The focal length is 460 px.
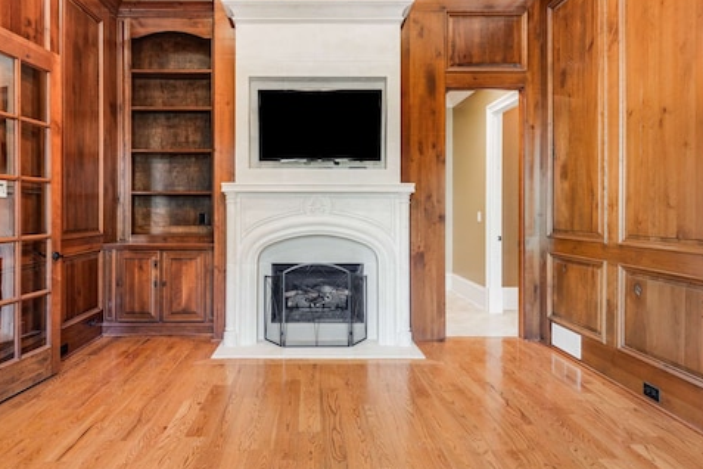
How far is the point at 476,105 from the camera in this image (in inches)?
235

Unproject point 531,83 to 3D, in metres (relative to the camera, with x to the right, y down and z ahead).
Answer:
(1.57, -1.34, 4.13)

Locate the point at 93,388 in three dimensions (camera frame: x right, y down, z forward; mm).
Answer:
(-1692, 1006, 2900)

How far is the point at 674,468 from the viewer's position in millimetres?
2256

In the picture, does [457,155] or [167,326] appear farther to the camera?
[457,155]

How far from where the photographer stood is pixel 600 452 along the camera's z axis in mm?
2372

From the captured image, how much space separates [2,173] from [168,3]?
2.37 meters

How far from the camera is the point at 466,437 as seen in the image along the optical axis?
96.6 inches

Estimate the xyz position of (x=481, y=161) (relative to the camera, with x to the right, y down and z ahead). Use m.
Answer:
(1.60, -0.92, 5.84)

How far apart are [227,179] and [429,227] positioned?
182 cm

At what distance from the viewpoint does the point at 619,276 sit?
3.22 meters

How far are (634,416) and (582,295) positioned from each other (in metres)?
1.04

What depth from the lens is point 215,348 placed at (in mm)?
3790

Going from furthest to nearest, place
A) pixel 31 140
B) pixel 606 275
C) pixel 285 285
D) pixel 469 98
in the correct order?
pixel 469 98
pixel 285 285
pixel 606 275
pixel 31 140

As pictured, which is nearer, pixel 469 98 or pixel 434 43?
pixel 434 43

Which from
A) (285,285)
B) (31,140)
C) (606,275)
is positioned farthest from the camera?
(285,285)

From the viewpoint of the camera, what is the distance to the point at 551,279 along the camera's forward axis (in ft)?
13.3

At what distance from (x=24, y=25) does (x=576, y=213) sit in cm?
420

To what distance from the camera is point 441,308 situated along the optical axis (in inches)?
164

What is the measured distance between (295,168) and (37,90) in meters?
1.94

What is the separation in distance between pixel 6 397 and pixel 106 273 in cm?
155

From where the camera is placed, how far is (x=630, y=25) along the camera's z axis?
10.1 feet
